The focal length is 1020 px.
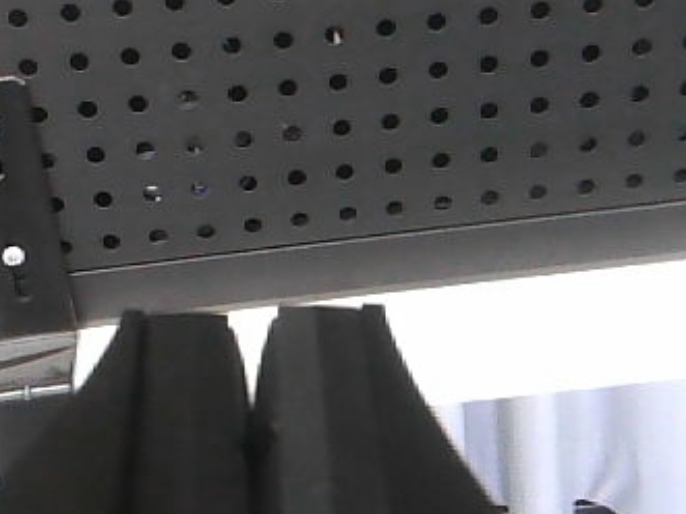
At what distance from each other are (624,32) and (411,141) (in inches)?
2.88

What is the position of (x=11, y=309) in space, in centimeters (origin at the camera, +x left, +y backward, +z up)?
(10.9, -33.5, -1.8)

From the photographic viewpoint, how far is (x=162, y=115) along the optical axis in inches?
12.32

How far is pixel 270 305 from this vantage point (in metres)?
0.353

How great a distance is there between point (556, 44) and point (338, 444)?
25.2 centimetres

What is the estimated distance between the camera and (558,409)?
4.038 ft

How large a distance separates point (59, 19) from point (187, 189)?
69 millimetres

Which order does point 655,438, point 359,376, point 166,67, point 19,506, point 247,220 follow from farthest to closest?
point 655,438 → point 247,220 → point 166,67 → point 359,376 → point 19,506

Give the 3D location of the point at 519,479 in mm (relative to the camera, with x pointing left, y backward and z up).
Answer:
(-205, -1287, -258)

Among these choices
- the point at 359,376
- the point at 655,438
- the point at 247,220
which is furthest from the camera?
the point at 655,438

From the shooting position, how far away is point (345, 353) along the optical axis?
0.101m

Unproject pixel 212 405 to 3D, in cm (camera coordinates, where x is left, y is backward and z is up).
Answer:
(1.2, -9.4, -1.3)

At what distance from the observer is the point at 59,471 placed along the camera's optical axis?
0.081 metres

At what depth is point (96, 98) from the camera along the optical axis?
0.307 meters

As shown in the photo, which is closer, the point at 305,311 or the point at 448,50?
the point at 305,311

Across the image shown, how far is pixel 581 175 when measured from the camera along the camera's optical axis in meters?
0.342

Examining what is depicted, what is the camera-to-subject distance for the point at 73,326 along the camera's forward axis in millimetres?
342

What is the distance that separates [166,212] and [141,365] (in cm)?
23.6

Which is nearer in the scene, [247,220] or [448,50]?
[448,50]

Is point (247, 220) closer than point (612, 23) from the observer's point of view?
No

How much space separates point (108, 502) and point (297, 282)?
272 mm

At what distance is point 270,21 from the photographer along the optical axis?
11.87 inches

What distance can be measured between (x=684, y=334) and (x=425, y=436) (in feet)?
0.932
